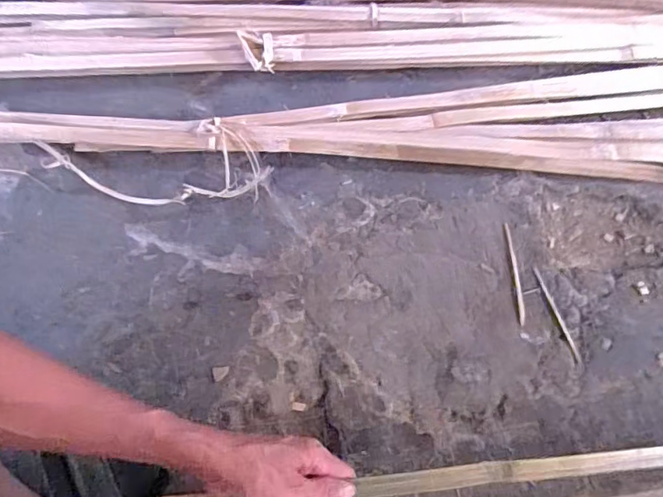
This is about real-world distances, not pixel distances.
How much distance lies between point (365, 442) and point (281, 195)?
11.93 inches

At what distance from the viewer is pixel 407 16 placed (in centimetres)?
76.4

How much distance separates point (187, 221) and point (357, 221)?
0.207m

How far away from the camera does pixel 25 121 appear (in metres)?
0.664

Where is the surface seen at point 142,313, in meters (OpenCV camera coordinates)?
(-0.213, 0.073, 0.600)

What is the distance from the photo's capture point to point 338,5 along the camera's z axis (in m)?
0.782

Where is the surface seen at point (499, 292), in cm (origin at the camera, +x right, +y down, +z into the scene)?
(19.0, 4.9, 61.7)

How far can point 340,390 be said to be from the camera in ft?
1.843

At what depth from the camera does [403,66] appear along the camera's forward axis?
742 mm

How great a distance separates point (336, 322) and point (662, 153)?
455mm

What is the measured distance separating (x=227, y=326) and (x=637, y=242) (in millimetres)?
492

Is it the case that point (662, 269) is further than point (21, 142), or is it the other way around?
point (21, 142)

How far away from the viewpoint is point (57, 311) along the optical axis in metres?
0.601

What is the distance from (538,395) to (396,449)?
0.157 m

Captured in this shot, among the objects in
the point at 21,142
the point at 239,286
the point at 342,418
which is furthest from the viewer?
the point at 21,142

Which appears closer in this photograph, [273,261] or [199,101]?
[273,261]

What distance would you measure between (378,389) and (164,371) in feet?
0.743

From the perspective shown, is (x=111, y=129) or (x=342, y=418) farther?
(x=111, y=129)

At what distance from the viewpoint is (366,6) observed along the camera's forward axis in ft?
2.548

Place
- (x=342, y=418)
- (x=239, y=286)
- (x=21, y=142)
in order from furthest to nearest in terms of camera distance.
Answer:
1. (x=21, y=142)
2. (x=239, y=286)
3. (x=342, y=418)

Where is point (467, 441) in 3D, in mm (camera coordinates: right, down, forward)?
(134, 191, 542)

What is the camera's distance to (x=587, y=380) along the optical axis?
567 mm

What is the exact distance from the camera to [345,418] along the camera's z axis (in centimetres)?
55.0
